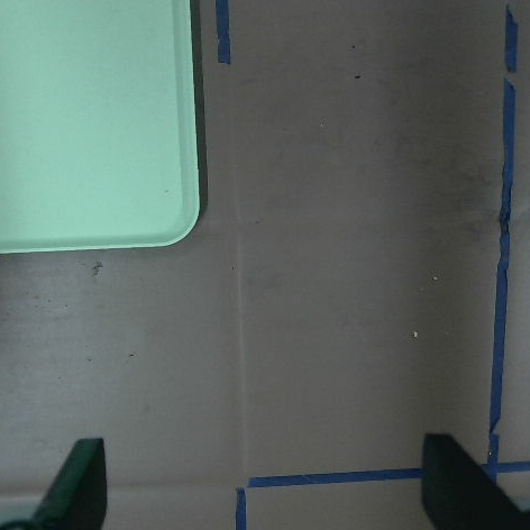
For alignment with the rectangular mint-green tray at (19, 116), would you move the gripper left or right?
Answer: Confirmed: left.
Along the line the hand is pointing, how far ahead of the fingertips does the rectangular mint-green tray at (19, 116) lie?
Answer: Still 10.8 inches.
